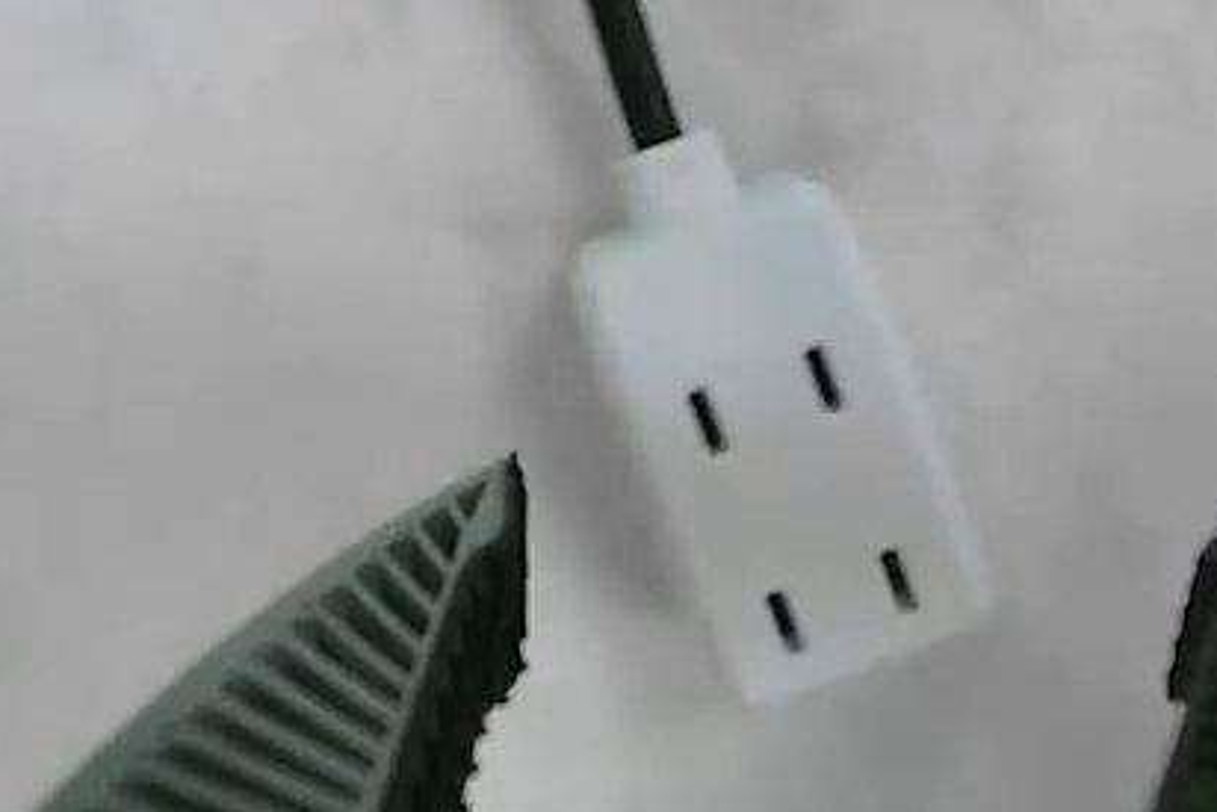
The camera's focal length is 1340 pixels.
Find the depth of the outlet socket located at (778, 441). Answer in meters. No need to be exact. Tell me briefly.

The z-distance from the camera to the outlet socket located at (778, 441) is 0.14 m.

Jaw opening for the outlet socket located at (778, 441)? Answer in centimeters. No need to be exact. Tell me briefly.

Side to side, the width of the outlet socket located at (778, 441) is about 3 cm.

